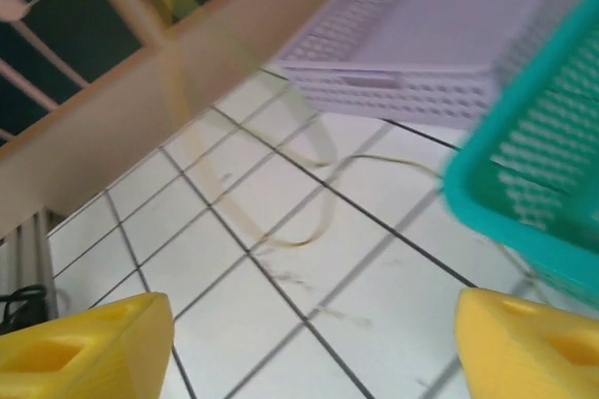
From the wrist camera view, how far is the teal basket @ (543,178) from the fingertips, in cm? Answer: 22.4 cm
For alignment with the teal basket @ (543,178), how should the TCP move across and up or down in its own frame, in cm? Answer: 14.9 cm to the right and 5.2 cm down
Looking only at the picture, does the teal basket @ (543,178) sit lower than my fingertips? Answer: no
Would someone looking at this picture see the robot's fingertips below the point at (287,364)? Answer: no
